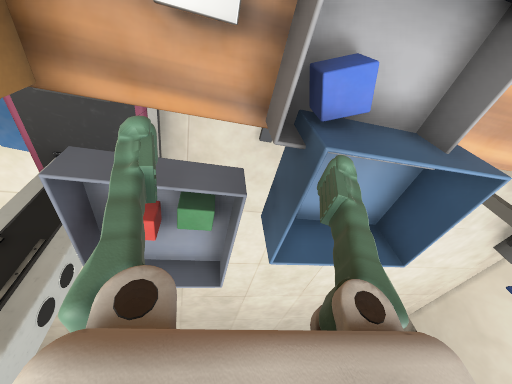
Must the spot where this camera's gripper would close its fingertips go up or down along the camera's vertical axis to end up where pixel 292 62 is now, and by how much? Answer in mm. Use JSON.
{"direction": "up", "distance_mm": 74}

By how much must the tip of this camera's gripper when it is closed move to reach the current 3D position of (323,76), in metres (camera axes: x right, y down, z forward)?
(0.057, -0.067, 0.032)

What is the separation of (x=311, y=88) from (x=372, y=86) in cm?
5.0

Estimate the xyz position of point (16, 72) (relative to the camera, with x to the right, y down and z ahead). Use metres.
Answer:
(-0.181, -0.090, 0.165)

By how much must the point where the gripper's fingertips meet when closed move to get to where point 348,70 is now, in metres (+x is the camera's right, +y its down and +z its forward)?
(0.076, -0.071, 0.031)

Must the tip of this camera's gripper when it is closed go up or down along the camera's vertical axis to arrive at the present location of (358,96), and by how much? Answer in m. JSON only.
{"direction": "up", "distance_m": 0.057}

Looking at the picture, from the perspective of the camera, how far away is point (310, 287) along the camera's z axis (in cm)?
221.7

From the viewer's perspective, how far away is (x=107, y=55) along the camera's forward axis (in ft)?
0.586

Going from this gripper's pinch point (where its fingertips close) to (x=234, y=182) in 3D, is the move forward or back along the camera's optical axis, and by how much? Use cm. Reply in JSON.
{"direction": "forward", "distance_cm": 10.0}

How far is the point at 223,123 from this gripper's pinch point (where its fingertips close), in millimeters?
914

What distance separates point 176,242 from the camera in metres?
0.332

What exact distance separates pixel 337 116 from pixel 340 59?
4.6cm

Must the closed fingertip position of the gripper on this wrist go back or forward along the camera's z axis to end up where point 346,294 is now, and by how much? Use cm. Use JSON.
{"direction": "back", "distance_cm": 6.8}

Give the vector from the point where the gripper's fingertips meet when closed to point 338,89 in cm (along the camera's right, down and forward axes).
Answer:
(7.2, -6.0, 3.9)

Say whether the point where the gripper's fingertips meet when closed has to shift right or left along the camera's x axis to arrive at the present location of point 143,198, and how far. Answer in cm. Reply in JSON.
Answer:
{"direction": "left", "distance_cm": 4.0}

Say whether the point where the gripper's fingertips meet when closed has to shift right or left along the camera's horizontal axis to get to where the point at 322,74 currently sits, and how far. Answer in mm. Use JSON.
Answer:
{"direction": "right", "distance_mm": 57}

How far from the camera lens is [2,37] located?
0.151 meters

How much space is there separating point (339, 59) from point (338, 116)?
0.152 feet

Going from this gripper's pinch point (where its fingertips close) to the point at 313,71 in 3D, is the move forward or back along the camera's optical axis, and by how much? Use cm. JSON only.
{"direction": "forward", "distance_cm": 5.0}

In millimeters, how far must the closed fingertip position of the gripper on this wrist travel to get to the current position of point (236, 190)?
94
